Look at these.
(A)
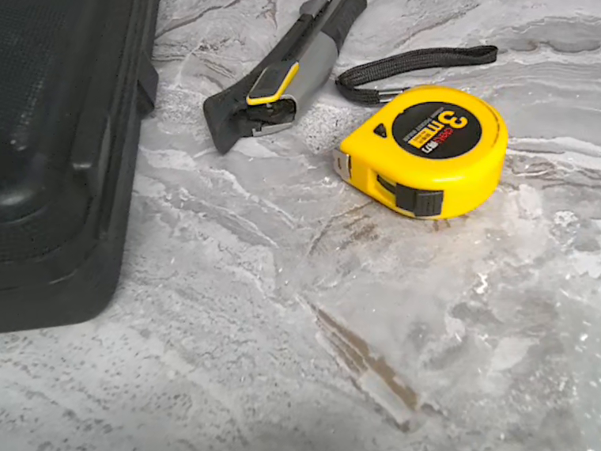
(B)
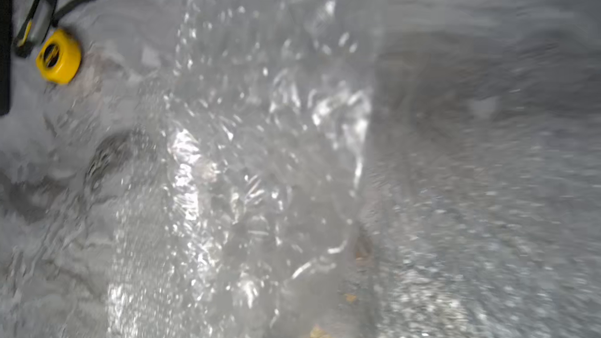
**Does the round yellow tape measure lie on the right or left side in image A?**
Right.

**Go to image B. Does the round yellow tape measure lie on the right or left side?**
Left.

